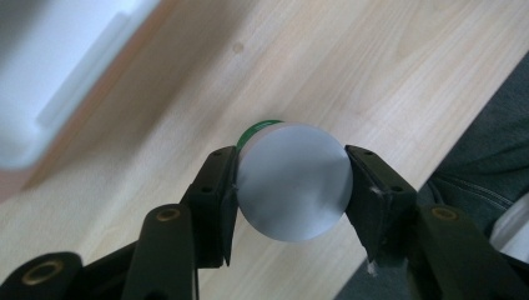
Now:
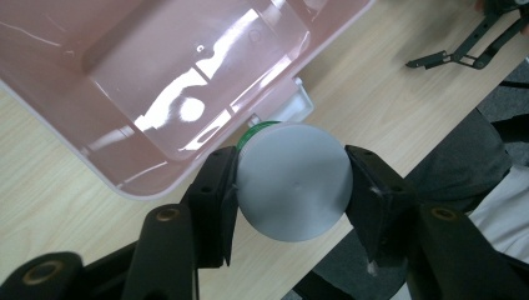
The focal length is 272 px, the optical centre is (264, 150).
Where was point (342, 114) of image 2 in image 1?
[320, 52]
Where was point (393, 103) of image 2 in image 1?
[414, 17]
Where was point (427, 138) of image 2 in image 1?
[481, 75]
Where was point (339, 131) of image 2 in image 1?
[320, 87]
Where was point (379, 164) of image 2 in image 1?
on the gripper
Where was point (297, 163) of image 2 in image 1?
moved
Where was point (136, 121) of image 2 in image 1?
out of view
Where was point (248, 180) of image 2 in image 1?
moved
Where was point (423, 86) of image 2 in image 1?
out of view
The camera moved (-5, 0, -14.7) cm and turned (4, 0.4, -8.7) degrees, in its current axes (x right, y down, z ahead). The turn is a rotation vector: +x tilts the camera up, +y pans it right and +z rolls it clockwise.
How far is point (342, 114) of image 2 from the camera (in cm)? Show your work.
In image 1: (320, 52)
Lens distortion: small
With the camera's turn undone = (320, 52) rotated by (-4, -0.4, 8.7) degrees = (329, 82)
Disparity in y = 82 - 114 = -32 px
Pixels from centre = 82 - 150 = -68 px
Depth = (focal length * move down - pixels from centre * move ahead) / disparity = (272 * 0 - (-68) * (-14.7)) / (-32) = (0 - 999.6) / (-32) = -999.6 / (-32) = 31.2 cm
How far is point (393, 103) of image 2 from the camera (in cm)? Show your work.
In image 1: (414, 17)
Lens distortion: small
With the camera's turn undone = (414, 17) rotated by (-4, -0.4, 8.7) degrees = (424, 63)
Disparity in y = 63 - 103 = -40 px
Pixels from centre = 63 - 150 = -87 px
Depth = (focal length * move down - pixels from centre * move ahead) / disparity = (272 * 0 - (-87) * (-14.7)) / (-40) = (0 - 1278.9) / (-40) = -1278.9 / (-40) = 32.0 cm
